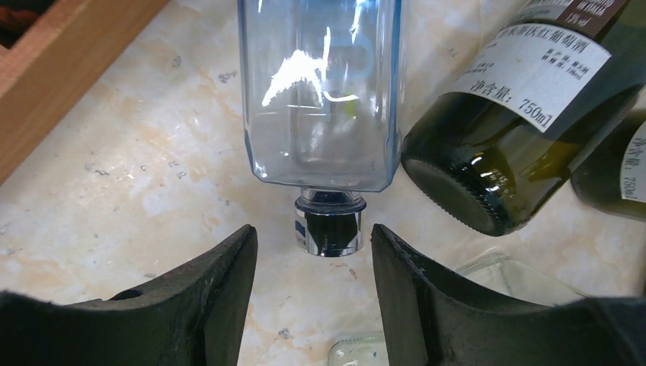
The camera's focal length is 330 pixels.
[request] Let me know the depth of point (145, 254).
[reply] 17.8cm
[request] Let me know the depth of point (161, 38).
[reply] 16.4cm
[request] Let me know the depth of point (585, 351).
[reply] 3.4cm
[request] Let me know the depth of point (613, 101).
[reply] 14.6cm
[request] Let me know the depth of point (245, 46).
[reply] 12.1cm
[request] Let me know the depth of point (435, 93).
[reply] 20.1cm
